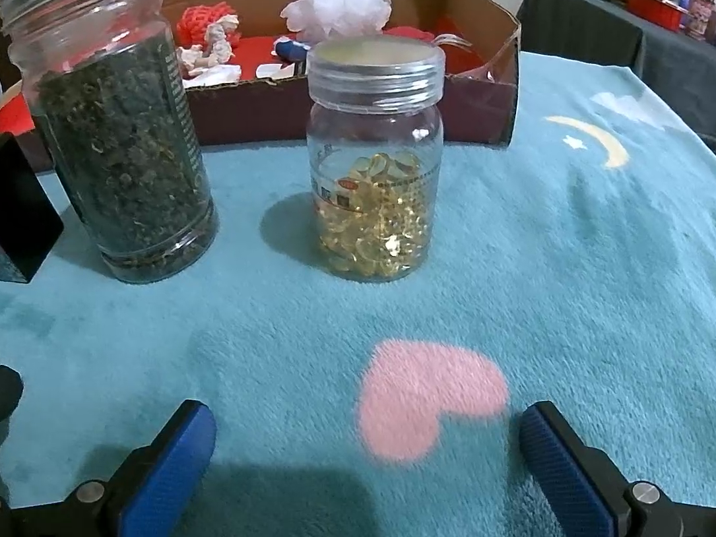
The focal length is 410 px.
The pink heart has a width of 4 cm.
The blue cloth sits 14 cm from the camera.
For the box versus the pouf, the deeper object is the pouf.
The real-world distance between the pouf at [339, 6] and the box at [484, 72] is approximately 19 cm.
